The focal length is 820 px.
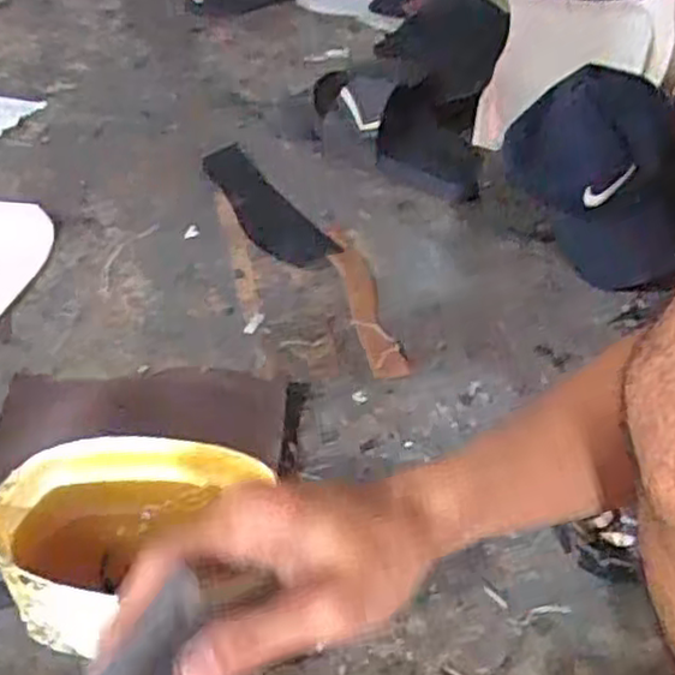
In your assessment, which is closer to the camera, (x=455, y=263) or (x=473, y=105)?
(x=455, y=263)

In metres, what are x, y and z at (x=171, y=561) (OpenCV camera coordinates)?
(-0.061, 0.082, 0.297)

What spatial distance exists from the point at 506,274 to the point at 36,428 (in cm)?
51.6

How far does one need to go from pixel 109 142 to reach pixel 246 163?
18.5 centimetres

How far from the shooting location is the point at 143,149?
1.034m

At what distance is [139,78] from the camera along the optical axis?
1175 mm

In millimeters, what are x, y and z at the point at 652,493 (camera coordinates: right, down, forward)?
(101, 50, 264)

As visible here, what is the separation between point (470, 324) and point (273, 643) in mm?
605

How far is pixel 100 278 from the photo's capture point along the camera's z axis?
889mm

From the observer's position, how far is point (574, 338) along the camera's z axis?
2.853ft

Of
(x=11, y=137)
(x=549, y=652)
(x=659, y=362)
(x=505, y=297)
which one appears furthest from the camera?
(x=11, y=137)

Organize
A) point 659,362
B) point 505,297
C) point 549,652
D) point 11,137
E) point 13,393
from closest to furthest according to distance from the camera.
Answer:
1. point 659,362
2. point 549,652
3. point 13,393
4. point 505,297
5. point 11,137

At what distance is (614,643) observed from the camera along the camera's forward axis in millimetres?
627

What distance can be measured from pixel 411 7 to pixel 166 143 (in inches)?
20.97

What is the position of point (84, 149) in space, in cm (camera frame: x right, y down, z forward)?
(-31.9, -23.7, 102.9)

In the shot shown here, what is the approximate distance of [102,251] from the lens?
0.913 m

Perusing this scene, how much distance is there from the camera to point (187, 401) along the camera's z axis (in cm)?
77.8

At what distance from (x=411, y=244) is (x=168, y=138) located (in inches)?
14.08

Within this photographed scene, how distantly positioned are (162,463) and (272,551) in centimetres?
30.9

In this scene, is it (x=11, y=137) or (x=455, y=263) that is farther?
(x=11, y=137)

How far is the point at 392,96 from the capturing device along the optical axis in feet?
3.534

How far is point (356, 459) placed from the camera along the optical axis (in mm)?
746

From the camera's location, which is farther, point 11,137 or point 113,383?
point 11,137
